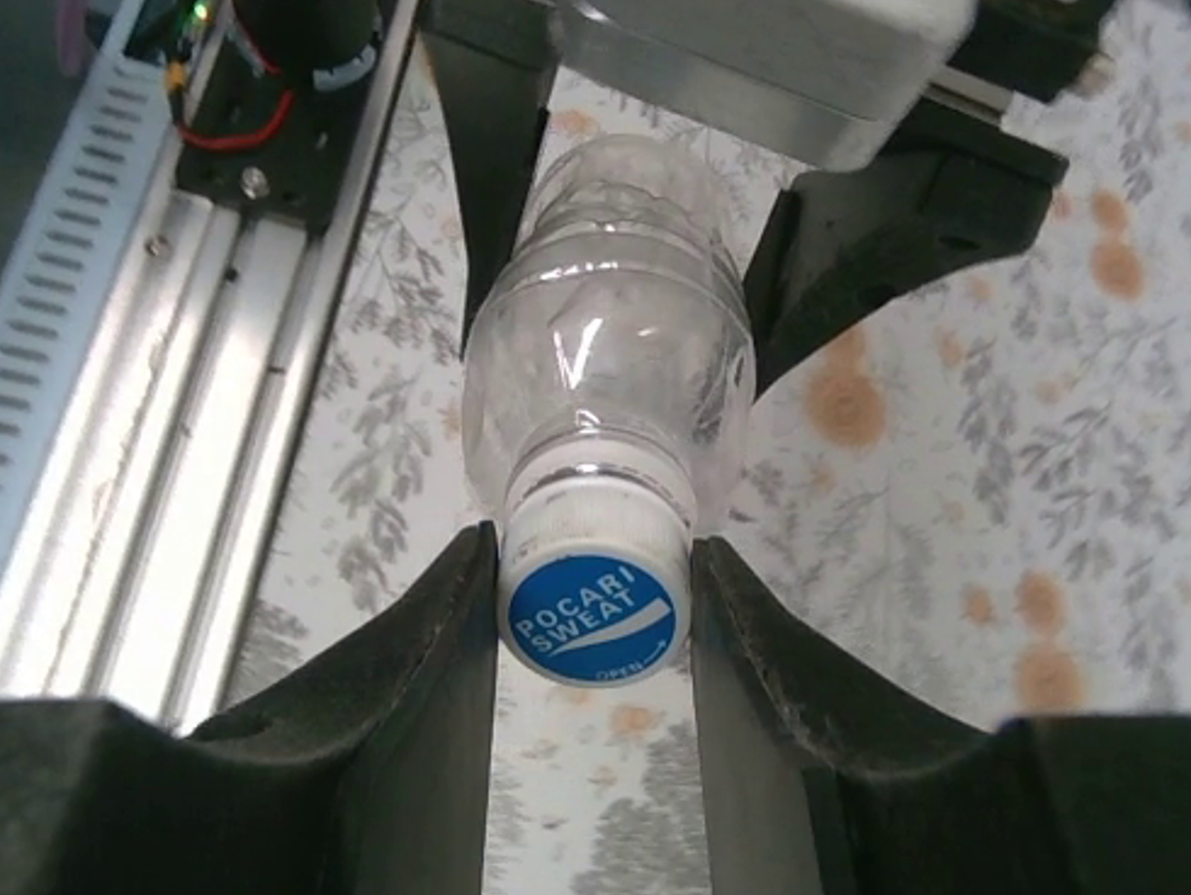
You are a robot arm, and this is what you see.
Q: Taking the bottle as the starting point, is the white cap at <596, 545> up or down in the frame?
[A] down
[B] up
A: [A] down
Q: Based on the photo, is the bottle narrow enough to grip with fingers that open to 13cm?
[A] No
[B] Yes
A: [B] Yes
